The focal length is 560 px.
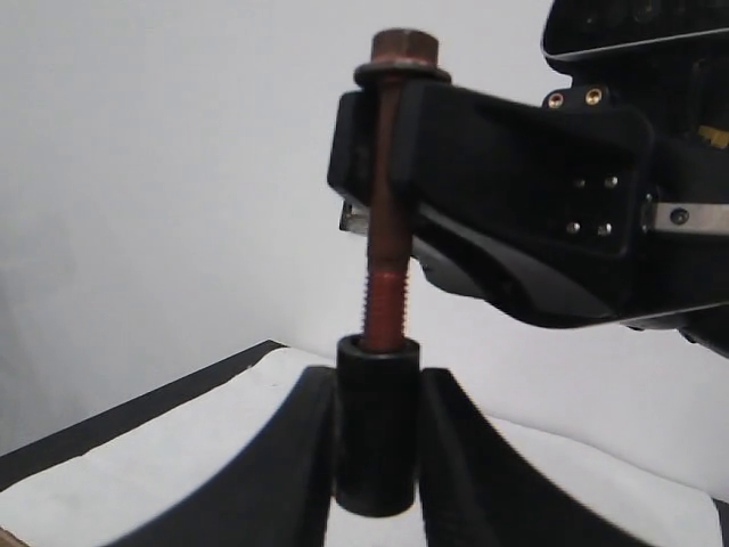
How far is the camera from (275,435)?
0.086 metres

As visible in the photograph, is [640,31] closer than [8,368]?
Yes

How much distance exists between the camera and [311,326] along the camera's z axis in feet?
2.825

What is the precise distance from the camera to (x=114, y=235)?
39.94 inches

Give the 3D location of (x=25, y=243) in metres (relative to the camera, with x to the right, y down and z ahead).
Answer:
(-0.677, -0.011, 1.131)

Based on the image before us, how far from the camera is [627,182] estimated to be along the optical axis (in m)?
0.130

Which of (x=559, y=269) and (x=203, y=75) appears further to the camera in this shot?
(x=203, y=75)

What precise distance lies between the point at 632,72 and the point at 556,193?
0.076m

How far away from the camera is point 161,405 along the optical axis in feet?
2.175

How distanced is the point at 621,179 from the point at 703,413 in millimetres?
645

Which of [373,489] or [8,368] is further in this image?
[8,368]

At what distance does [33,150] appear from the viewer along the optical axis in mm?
1069

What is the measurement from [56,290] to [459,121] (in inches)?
46.84

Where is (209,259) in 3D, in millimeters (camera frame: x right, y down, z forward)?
(-257, 17, 925)

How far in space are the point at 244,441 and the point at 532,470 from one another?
1.928 ft

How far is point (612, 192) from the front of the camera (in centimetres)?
13.1

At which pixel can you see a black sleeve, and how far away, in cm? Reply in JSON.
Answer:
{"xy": [377, 427], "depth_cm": 10.5}

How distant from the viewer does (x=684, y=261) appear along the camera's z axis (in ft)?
0.443
